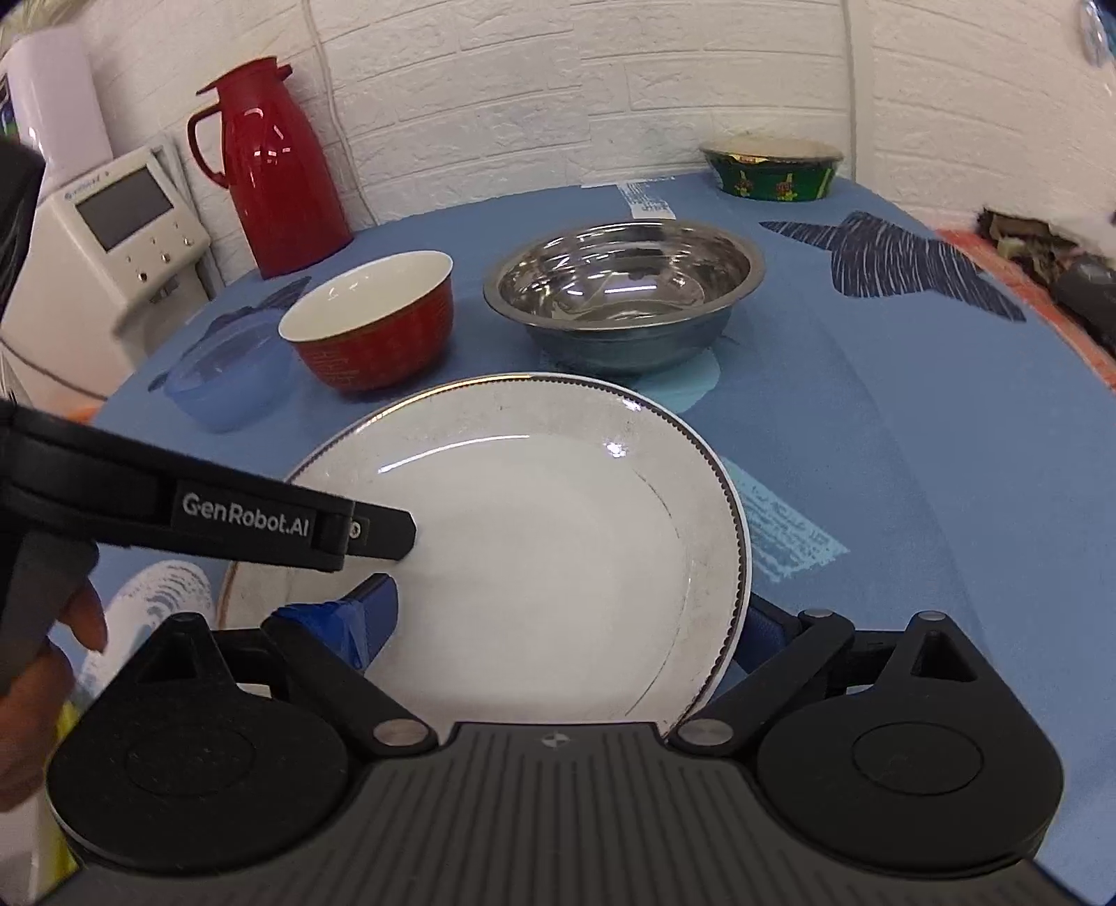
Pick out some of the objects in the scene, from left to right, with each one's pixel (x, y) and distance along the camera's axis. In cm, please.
1. blue plastic bowl: [236, 374]; 26.4 cm
2. red thermos jug: [277, 178]; 50.6 cm
3. red bowl: [379, 323]; 24.1 cm
4. stainless steel bowl: [639, 296]; 28.5 cm
5. green bowl: [760, 168]; 43.3 cm

